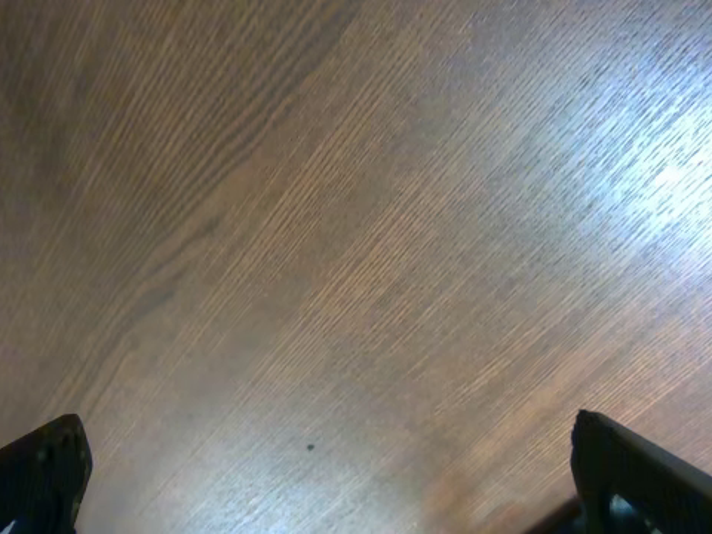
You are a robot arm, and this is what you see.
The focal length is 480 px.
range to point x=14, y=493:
7.3 cm
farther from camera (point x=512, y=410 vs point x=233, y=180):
point x=512, y=410
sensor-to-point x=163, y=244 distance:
26.2 cm
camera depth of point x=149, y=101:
23.1 cm
